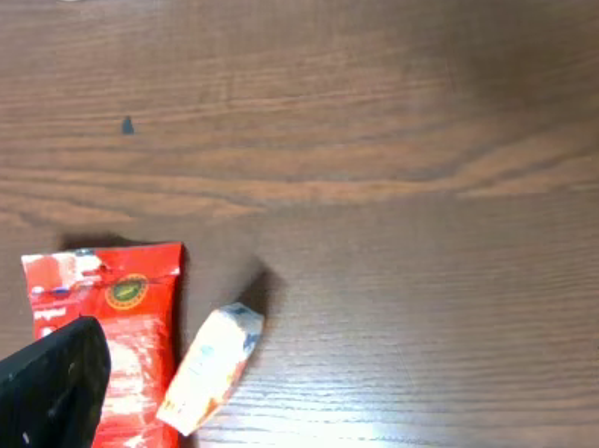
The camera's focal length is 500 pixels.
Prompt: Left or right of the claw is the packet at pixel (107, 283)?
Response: Left.

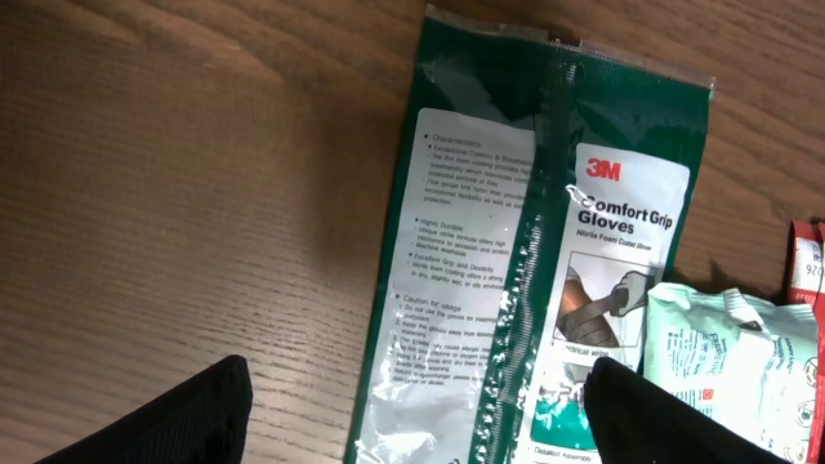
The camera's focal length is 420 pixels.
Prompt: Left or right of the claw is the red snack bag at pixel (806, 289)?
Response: Right.

